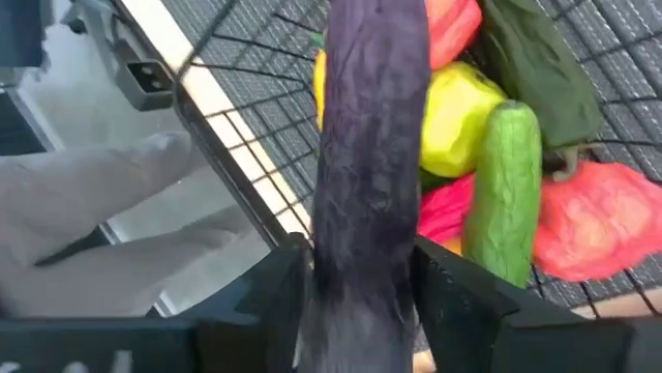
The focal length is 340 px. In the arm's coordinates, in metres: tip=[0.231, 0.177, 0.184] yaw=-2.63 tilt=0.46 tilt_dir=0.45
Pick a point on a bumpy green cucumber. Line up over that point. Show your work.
Bumpy green cucumber: pixel (502, 192)
Going straight down, the gripper lands at: (360, 245)
Offset right in the image ≈ 0.041 m
Offset up in the image ≈ -0.006 m (measured parallel to the ground, though from here the point appears above the landing spot)
Image right, in the arm's axes = (cos(yaw), sin(yaw)) = (cos(-2.63), sin(-2.63)) = (-0.872, -0.490)
Image up, in the arm's axes = (-sin(yaw), cos(yaw)) = (0.490, -0.872)
Move = offset right × image right + offset up × image up = 0.041 × (-0.872, -0.490) + (-0.006) × (0.490, -0.872) = (-0.039, -0.015) m
Target = tip + move = (0.231, 0.177) + (-0.039, -0.015) = (0.192, 0.162) m
Distance to move = √((-0.039)² + (-0.015)²) = 0.042 m
Lined up before the move (within 0.02 m)? 0.042 ≥ 0.02, so no
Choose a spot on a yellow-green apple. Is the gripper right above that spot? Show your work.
Yellow-green apple: pixel (455, 120)
Going straight down, the gripper lands at: (360, 245)
Offset right in the image ≈ 0.011 m
Offset up in the image ≈ 0.026 m
Image right, in the arm's axes = (cos(yaw), sin(yaw)) = (cos(-2.63), sin(-2.63)) = (-0.872, -0.490)
Image up, in the arm's axes = (-sin(yaw), cos(yaw)) = (0.490, -0.872)
Move = offset right × image right + offset up × image up = 0.011 × (-0.872, -0.490) + 0.026 × (0.490, -0.872) = (0.003, -0.028) m
Target = tip + move = (0.231, 0.177) + (0.003, -0.028) = (0.234, 0.149) m
Distance to move = √(0.003² + (-0.028)²) = 0.028 m
Lined up (within 0.02 m)? 0.028 ≥ 0.02, so no
